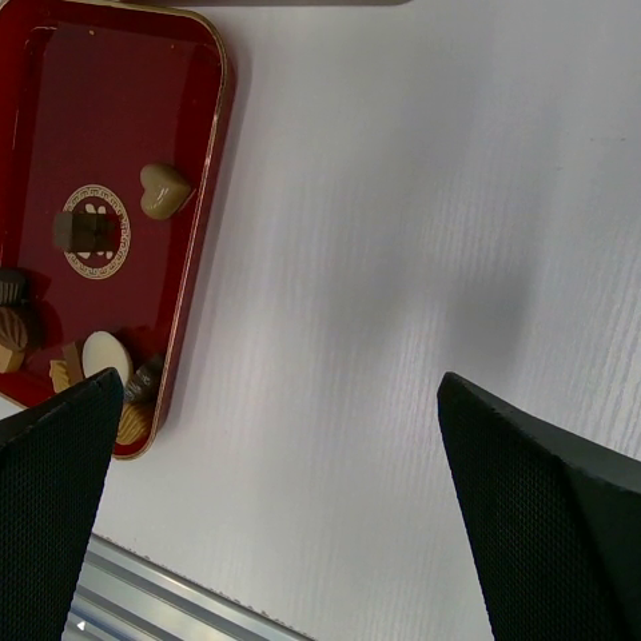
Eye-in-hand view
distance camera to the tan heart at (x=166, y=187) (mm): 273
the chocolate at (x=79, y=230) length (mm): 32
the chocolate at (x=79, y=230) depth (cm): 29.7
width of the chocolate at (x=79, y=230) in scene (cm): 2.2
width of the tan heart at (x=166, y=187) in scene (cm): 2.7
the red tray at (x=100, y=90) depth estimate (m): 0.295
